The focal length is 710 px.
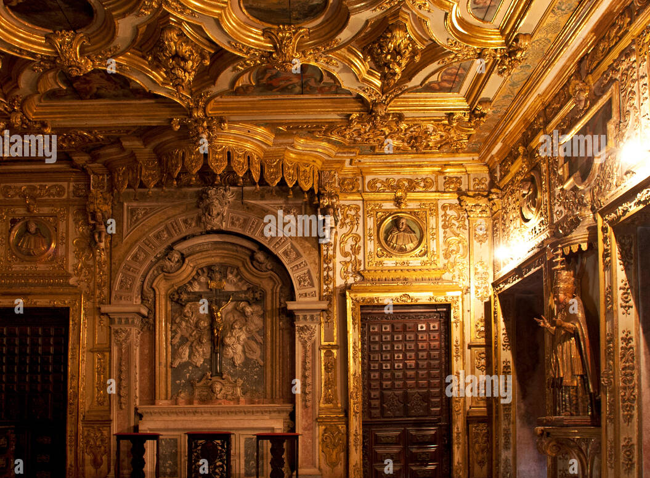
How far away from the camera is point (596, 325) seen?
7.39m

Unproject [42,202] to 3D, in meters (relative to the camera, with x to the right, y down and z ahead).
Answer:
(-4.57, -0.59, 11.37)

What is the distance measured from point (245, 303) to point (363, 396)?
2382mm

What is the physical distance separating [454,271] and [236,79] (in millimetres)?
4822

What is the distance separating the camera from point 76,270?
1120 centimetres

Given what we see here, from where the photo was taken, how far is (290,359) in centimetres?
1131

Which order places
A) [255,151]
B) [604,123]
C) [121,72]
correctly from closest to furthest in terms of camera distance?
[604,123], [121,72], [255,151]

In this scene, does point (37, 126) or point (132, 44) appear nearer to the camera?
point (132, 44)

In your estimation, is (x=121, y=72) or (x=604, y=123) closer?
(x=604, y=123)

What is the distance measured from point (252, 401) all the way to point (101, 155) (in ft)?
14.8

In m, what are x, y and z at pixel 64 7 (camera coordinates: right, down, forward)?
(-2.65, -2.35, 7.19)

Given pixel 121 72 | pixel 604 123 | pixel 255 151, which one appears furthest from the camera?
pixel 255 151

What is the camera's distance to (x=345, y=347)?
439 inches

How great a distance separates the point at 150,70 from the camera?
8.41 m

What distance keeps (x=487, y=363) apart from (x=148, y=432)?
523 cm

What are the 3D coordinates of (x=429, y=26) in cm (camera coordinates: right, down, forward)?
(110, -223, 758)

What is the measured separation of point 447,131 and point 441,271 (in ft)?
7.53

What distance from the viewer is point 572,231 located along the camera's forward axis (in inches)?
298

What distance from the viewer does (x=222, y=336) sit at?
11.4 meters

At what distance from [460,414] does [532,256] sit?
10.7ft

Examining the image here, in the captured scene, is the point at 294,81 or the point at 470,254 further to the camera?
the point at 470,254

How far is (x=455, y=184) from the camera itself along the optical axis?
11.7 metres

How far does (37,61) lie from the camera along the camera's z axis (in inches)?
314
